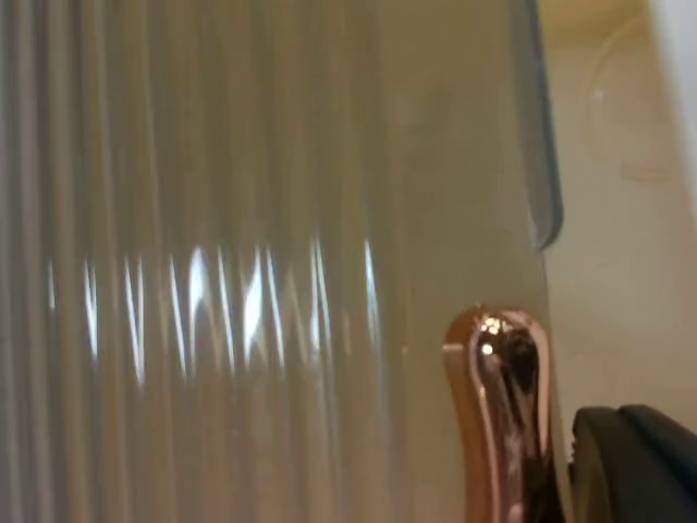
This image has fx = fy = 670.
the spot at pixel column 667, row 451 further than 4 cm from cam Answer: yes
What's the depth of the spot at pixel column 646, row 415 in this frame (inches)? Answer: about 4 in
